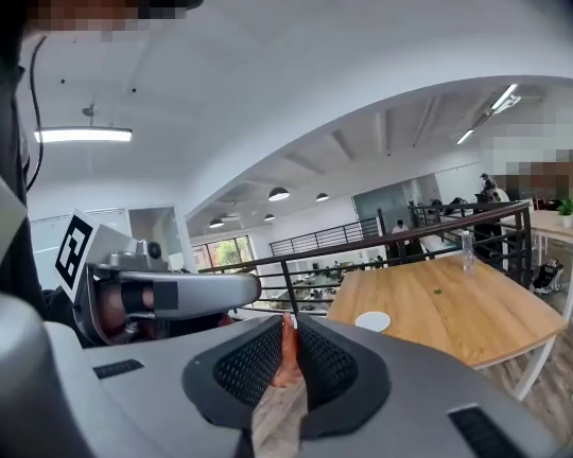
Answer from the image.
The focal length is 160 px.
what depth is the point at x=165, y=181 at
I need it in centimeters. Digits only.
249.5

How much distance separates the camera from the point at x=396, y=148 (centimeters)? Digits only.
464.9

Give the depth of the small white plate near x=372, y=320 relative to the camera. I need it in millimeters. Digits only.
576

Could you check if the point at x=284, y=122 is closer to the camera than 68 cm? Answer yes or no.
No

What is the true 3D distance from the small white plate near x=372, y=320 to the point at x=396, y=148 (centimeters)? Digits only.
624.8

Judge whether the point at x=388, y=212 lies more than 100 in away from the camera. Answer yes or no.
Yes

